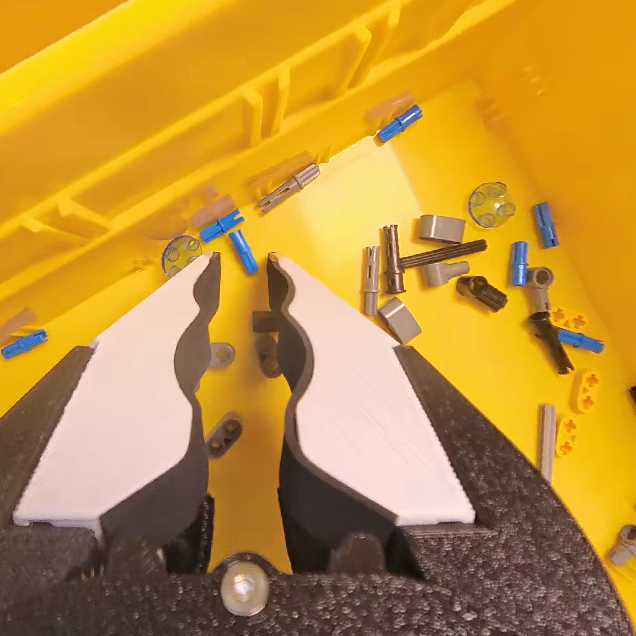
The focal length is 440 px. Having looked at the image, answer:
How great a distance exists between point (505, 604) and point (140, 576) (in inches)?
1.74

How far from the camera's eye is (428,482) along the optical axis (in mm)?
72

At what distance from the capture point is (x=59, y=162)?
0.207ft

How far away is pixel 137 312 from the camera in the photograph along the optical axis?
99 mm

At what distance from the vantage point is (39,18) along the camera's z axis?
0.109 metres

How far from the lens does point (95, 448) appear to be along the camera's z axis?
0.068 metres

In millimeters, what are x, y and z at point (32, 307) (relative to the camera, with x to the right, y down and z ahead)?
(-84, -3, 117)

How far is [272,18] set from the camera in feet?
0.207

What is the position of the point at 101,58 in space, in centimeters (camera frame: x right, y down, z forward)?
(-2.8, -3.3, 5.1)

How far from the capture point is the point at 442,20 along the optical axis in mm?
101

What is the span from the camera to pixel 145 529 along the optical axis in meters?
0.065

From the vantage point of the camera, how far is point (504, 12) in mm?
120

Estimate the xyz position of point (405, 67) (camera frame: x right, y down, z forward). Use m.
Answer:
(0.020, -0.063, 0.113)
